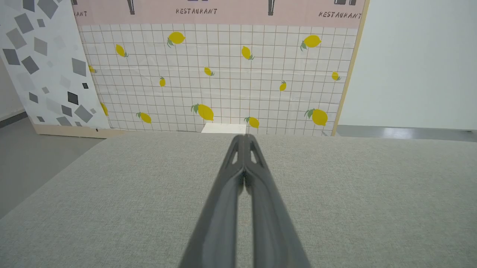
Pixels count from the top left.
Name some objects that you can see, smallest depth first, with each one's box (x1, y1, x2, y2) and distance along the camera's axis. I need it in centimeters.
- lemon print backdrop board: [73, 0, 367, 136], 82.3 cm
- white board: [0, 0, 110, 129], 85.6 cm

